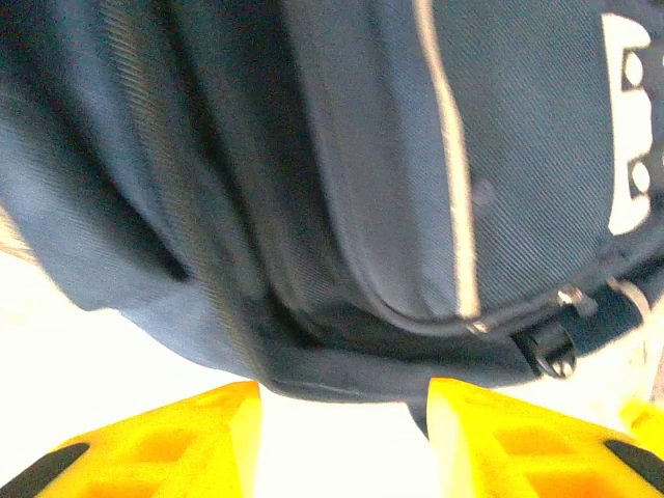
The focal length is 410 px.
What depth does the camera see the surface at column 6, row 358 at? (in cm) Tell me briefly. Maybe 14.7 centimetres.
how far away is the surface at column 404, row 88 from the camera in this shot
(in cm) Tell me briefly. 14.5 centimetres.
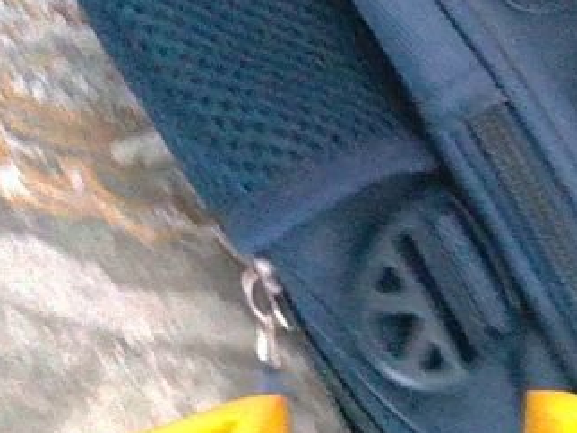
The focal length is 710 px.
What depth does the camera see the surface at column 224, row 426 at? (in cm) Tell me briefly. Maybe 8.4 centimetres.
how far away is the surface at column 203, row 417 from the camera in this shot
(in cm) Tell me briefly. 8.7 centimetres.
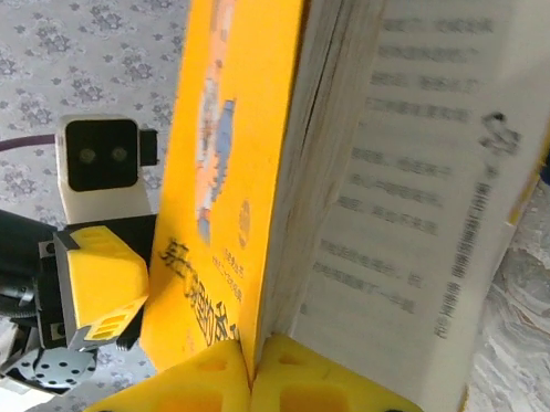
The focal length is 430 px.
What depth does the camera see the surface at column 142, row 277 at? (in cm) Tell me briefly. Maybe 17.8 centimetres.
how far away is the surface at column 93, row 147 from the camera in this shot
(in cm) Tell me briefly. 23.7 centimetres.
